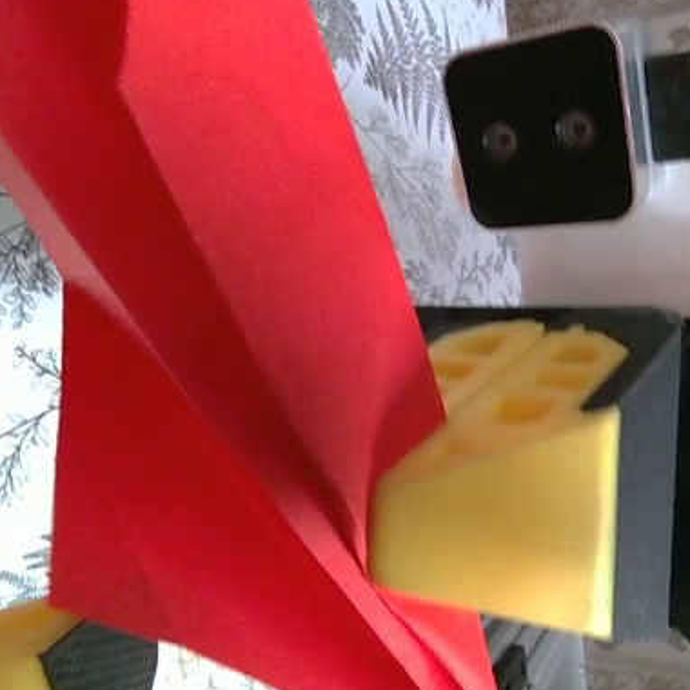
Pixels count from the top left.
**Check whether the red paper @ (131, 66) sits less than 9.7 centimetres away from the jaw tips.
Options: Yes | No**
Yes

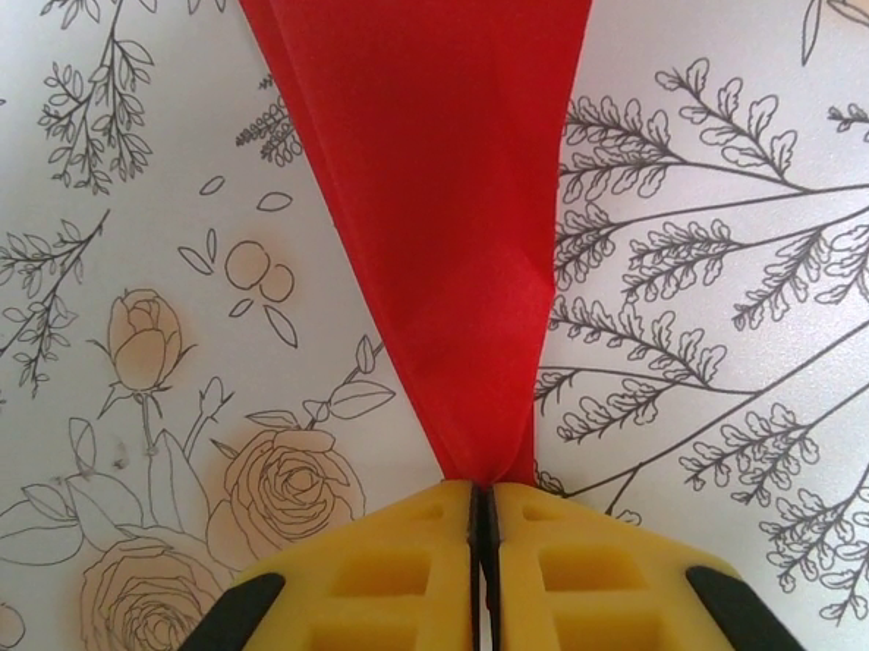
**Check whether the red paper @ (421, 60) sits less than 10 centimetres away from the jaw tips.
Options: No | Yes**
Yes

